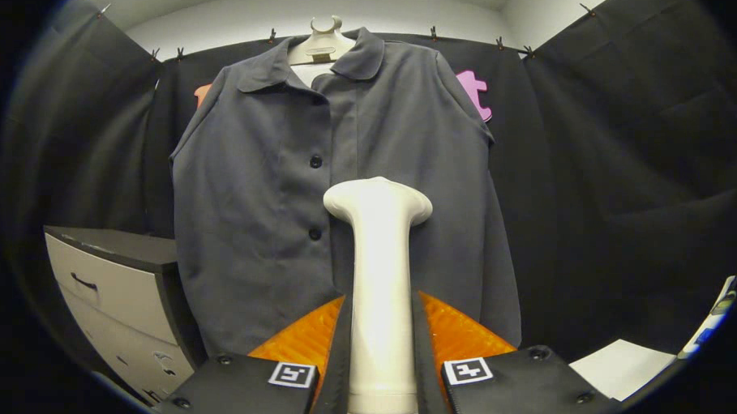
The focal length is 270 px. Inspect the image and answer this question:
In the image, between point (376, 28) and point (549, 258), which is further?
point (376, 28)

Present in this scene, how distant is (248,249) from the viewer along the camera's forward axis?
1.058 feet

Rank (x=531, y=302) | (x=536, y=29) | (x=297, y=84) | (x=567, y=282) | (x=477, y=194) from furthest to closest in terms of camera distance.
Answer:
(x=536, y=29), (x=531, y=302), (x=567, y=282), (x=297, y=84), (x=477, y=194)

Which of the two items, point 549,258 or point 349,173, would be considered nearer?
point 349,173

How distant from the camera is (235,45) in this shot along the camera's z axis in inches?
40.24

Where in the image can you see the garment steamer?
(379, 288)

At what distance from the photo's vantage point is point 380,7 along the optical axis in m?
1.632

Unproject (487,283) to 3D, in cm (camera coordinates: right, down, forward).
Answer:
(15.8, 12.2, 32.0)

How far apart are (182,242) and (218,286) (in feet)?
0.278

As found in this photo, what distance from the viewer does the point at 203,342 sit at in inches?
12.09

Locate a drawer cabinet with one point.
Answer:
[116, 288]

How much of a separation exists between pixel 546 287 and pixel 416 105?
116.1 centimetres

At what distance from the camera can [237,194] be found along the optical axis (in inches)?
13.10

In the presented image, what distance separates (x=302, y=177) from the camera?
0.329 meters

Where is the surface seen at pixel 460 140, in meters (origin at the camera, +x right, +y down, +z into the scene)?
(0.118, -0.097, 0.319)

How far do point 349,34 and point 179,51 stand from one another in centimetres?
139.0

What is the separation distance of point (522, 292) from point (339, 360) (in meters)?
1.222

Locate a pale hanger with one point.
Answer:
(323, 45)

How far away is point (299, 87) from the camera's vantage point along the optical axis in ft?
1.093

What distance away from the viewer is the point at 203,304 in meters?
0.296
